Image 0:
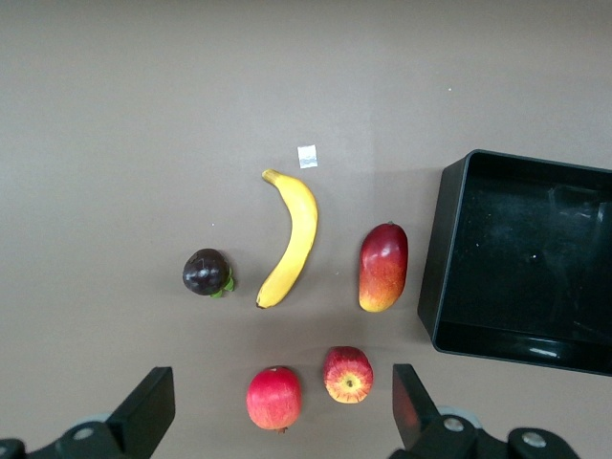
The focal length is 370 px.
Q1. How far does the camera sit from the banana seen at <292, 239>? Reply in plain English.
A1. The distance from the camera to the banana seen at <292, 239> is 499 mm.

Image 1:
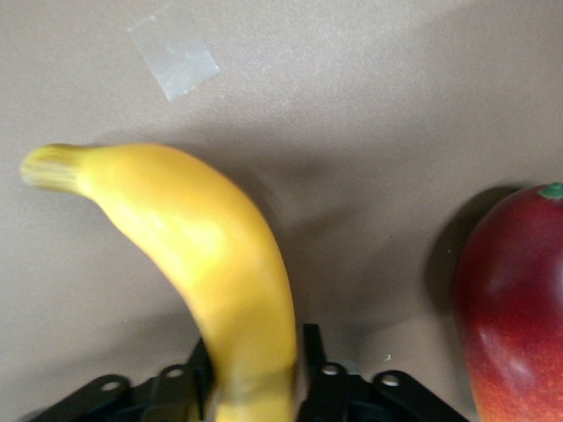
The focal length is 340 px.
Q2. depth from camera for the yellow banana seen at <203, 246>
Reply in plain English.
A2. Relative to the camera, the yellow banana seen at <203, 246> sits at a depth of 113 mm.

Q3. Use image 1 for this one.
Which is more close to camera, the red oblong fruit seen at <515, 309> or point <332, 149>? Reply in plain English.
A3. Between the red oblong fruit seen at <515, 309> and point <332, 149>, the one closer to the camera is the red oblong fruit seen at <515, 309>.

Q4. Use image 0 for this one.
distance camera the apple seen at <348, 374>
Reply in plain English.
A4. Relative to the camera, the apple seen at <348, 374> sits at a depth of 478 mm.

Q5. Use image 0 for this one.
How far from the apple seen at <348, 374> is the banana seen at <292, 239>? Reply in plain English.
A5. The estimated distance from the apple seen at <348, 374> to the banana seen at <292, 239> is 190 mm.

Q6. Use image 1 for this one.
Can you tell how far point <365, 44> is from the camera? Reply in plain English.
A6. Point <365, 44> is at a depth of 132 mm.

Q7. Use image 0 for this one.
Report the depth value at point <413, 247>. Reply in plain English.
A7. Relative to the camera, point <413, 247> sits at a depth of 528 mm.

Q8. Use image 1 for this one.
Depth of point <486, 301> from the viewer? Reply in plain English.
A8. The camera's distance to point <486, 301> comes out to 120 mm.

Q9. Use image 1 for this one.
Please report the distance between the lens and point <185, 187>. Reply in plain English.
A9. The camera depth at point <185, 187> is 114 mm.

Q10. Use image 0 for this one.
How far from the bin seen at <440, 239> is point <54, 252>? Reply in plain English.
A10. A straight line from point <54, 252> to the bin seen at <440, 239> would be 535 mm long.

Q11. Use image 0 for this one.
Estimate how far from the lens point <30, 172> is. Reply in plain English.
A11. Point <30, 172> is at a depth of 515 mm.

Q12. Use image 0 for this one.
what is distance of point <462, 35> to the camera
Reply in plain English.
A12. The photo places point <462, 35> at a depth of 498 mm.

